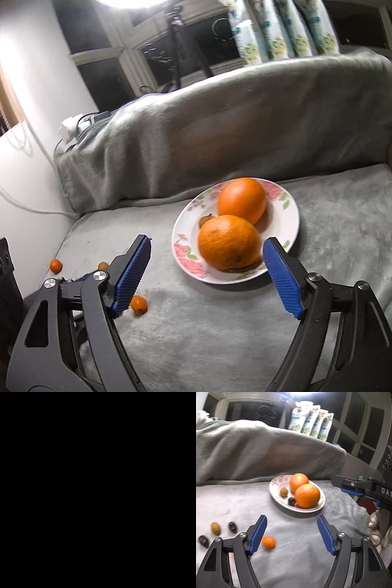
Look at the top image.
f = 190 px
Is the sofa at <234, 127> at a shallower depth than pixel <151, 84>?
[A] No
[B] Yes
[B]

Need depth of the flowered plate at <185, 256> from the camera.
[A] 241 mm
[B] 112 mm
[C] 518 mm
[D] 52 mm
[A]

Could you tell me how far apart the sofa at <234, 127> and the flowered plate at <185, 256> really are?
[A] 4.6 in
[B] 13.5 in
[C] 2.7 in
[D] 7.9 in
[D]

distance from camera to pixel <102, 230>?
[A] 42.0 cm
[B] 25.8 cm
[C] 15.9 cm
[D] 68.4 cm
[A]

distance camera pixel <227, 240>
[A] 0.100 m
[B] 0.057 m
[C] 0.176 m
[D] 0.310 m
[C]

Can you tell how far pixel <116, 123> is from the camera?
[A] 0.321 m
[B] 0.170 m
[A]

